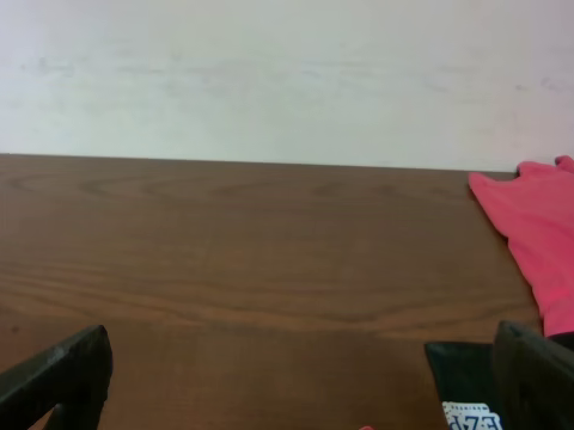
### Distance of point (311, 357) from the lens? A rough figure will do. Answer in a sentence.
Point (311, 357) has a depth from the camera of 30 cm.

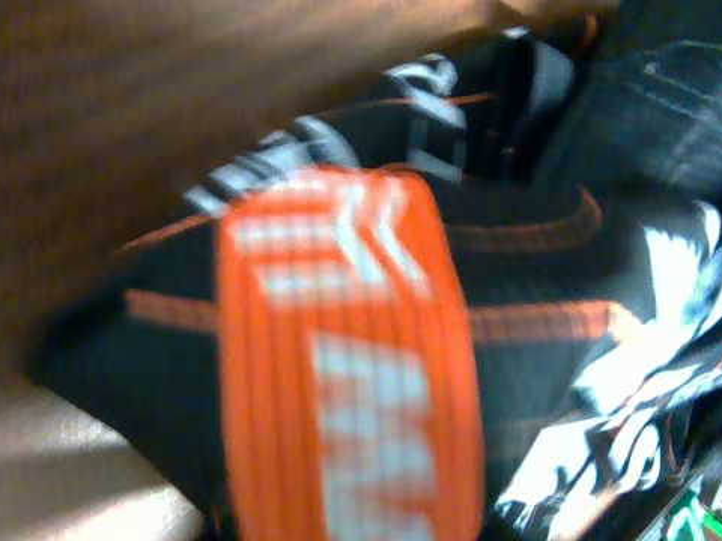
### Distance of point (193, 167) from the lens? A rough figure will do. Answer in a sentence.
Point (193, 167) has a depth from the camera of 7 cm.

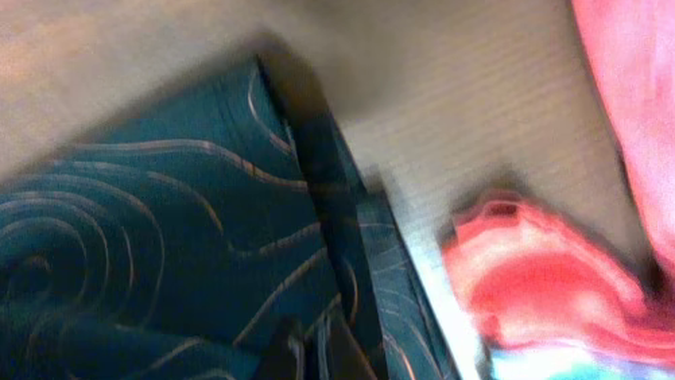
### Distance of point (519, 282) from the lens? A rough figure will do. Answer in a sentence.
Point (519, 282) has a depth from the camera of 20 cm.

